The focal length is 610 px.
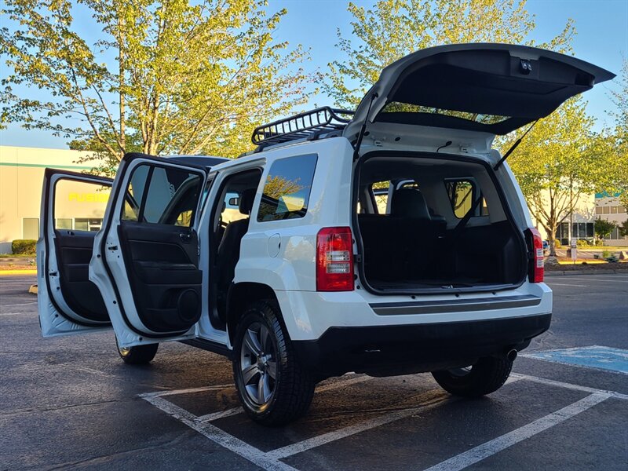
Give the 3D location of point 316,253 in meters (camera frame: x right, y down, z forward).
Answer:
(0.02, 0.11, 3.82)

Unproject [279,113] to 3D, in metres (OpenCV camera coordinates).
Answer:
(-1.03, -3.69, 18.53)

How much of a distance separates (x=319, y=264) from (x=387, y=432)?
53.9 inches

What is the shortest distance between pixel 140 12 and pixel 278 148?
1247 cm

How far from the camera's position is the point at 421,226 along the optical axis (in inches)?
208

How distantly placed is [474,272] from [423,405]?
1.17 meters

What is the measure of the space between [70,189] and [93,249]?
3348 cm

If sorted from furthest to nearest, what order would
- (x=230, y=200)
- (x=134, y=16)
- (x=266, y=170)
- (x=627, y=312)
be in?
(x=134, y=16)
(x=627, y=312)
(x=230, y=200)
(x=266, y=170)

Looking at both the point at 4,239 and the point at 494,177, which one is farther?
the point at 4,239

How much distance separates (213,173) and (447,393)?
287 centimetres

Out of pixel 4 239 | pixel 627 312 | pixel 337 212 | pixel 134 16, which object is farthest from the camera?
pixel 4 239

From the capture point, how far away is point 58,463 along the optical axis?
3.70 meters

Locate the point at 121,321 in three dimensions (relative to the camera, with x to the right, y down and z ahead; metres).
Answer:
(-1.46, 0.65, 4.64)

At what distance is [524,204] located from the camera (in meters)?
4.84

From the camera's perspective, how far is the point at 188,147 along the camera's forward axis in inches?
757

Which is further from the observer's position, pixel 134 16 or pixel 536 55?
pixel 134 16

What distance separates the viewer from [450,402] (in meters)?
5.12

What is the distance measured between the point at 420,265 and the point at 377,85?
6.77 feet

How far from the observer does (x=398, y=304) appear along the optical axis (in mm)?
3846

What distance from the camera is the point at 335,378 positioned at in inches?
235

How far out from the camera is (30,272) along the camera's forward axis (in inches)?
938

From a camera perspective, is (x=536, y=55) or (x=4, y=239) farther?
(x=4, y=239)

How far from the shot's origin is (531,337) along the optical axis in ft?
14.8
